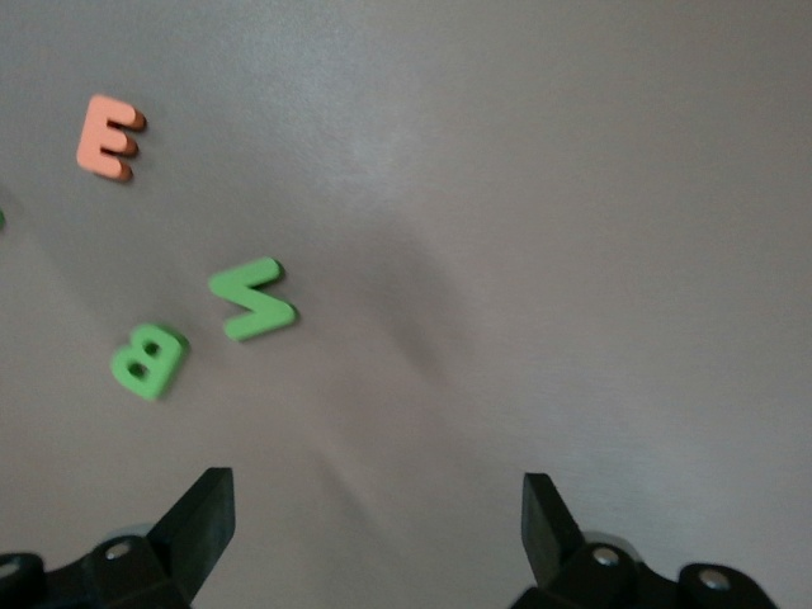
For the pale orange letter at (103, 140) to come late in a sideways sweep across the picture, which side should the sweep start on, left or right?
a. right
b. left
a
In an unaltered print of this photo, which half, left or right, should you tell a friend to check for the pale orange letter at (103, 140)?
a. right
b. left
b
